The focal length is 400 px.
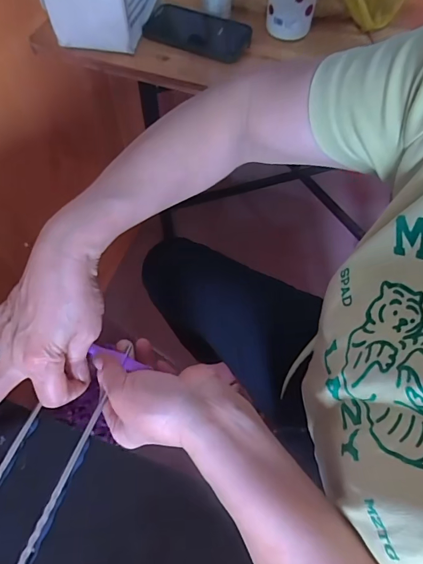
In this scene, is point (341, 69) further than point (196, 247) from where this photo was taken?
No

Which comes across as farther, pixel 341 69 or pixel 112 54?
pixel 112 54

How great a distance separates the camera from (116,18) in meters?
0.577

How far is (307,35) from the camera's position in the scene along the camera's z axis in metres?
0.636

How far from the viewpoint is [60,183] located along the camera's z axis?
0.805m

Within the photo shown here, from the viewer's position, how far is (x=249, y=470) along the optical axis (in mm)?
268

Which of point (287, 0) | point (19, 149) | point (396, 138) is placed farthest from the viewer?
point (19, 149)

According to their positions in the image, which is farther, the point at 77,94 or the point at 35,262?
the point at 77,94

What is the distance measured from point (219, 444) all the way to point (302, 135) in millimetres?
241

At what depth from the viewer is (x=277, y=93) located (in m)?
0.321

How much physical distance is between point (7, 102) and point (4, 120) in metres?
0.027

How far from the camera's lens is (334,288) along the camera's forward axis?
331 mm

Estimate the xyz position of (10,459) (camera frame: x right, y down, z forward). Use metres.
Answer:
(-0.158, 0.139, 0.317)

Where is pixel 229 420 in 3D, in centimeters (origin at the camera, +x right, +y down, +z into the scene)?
(1.2, 9.6, 27.9)

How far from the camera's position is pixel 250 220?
5.923ft

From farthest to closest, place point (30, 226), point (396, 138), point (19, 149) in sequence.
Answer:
1. point (30, 226)
2. point (19, 149)
3. point (396, 138)

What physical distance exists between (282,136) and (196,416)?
0.229 metres

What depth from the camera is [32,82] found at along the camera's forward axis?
618 mm

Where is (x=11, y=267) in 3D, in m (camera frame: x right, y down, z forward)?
(-0.387, -0.028, 0.775)

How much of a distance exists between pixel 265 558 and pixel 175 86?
58.4 centimetres

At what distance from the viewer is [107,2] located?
0.554 metres

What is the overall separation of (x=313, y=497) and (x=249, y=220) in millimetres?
1590

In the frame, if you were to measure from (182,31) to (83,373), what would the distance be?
61.1 centimetres
